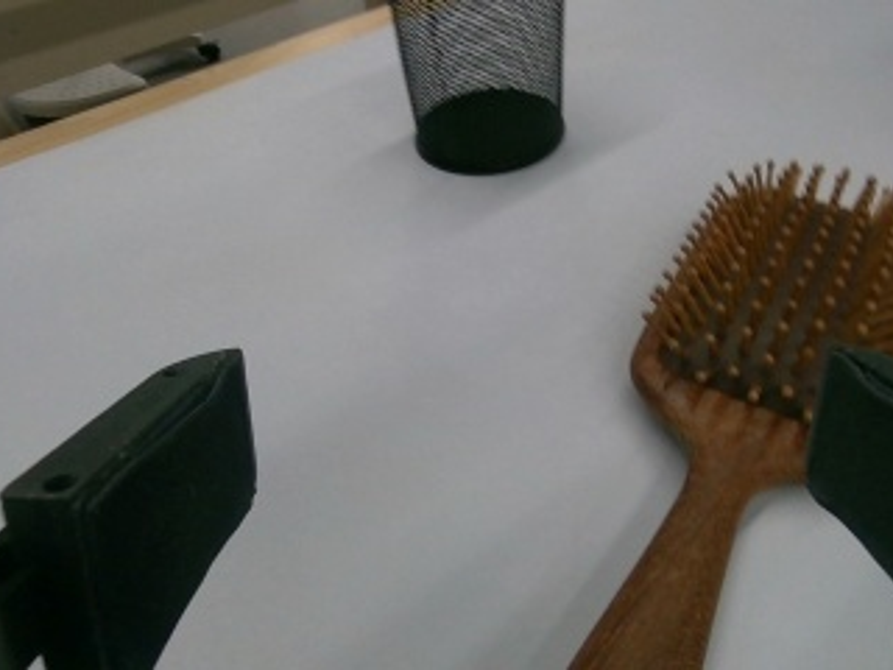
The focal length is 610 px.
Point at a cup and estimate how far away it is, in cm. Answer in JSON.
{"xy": [481, 46], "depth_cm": 26.5}
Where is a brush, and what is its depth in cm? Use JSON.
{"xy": [807, 272], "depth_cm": 20.5}
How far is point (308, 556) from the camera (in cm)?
18.3
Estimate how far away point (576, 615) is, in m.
0.164
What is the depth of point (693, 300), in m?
0.202
